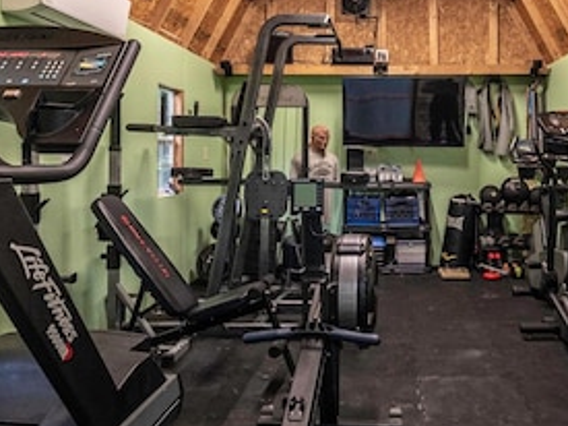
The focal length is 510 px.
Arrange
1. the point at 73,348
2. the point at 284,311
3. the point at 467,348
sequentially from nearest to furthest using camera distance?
1. the point at 73,348
2. the point at 467,348
3. the point at 284,311

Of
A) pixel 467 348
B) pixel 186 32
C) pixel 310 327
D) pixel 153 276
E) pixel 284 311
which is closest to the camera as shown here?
pixel 310 327

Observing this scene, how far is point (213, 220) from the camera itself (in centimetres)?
552

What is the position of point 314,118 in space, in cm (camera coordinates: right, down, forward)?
(44, -122, 644)

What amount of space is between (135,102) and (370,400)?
2.81 meters

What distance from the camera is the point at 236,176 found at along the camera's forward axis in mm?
3491

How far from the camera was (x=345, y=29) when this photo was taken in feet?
19.8

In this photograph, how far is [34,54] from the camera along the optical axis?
76.9 inches

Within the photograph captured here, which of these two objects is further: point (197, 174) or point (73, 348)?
point (197, 174)

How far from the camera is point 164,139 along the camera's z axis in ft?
16.0

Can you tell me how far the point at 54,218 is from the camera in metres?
3.32

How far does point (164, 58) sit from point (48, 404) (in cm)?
317

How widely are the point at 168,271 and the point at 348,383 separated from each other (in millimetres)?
1183

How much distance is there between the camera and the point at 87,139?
1671mm

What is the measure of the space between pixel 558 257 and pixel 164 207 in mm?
3396

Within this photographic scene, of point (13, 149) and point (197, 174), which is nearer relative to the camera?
point (13, 149)

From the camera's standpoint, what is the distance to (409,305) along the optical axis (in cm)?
447

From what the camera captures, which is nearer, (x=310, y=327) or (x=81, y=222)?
(x=310, y=327)

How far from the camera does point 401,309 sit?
4.36 m

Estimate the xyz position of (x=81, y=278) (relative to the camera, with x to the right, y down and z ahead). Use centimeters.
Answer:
(-129, 41, 358)

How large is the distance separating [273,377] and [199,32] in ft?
12.3

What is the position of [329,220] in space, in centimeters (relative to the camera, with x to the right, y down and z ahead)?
(61, 7, 639)

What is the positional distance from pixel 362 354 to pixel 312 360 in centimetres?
128
